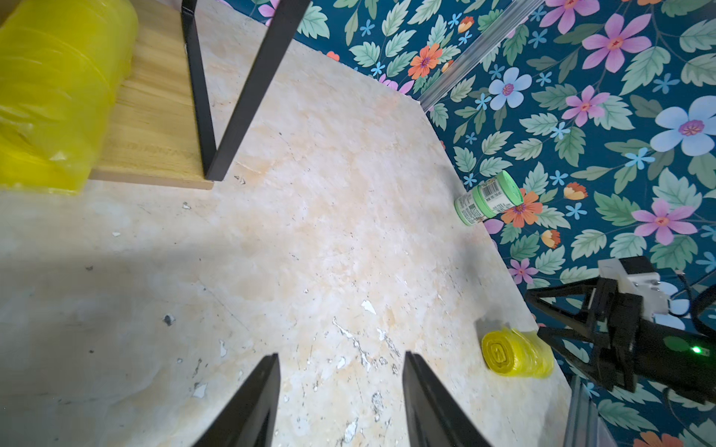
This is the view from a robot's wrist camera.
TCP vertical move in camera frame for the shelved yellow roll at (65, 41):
up
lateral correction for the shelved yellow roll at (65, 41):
left
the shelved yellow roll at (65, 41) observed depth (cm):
14.2
